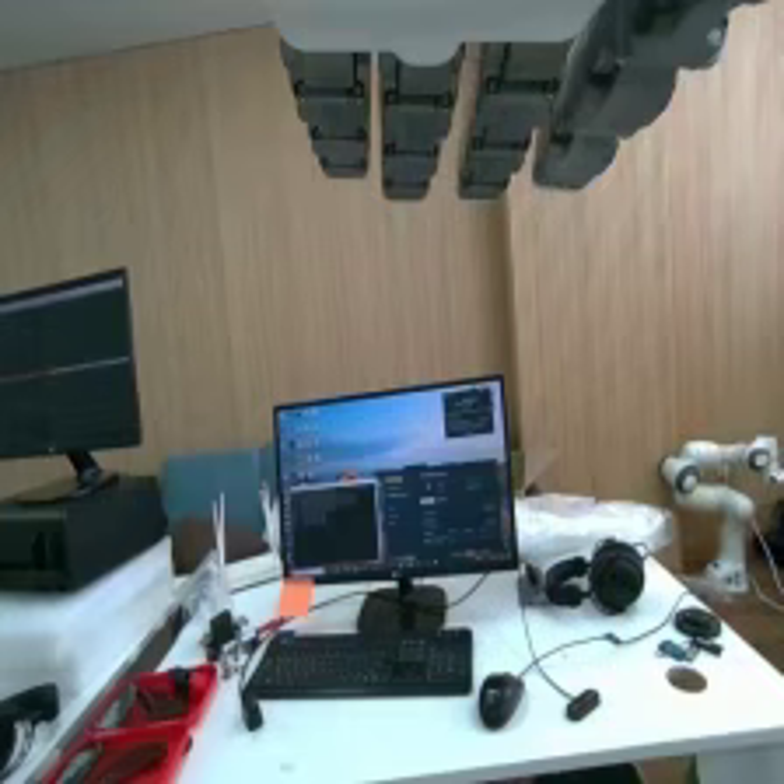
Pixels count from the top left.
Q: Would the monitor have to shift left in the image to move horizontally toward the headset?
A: No
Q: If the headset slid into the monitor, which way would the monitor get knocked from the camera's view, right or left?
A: Left
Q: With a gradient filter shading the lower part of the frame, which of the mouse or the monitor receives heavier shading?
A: The mouse
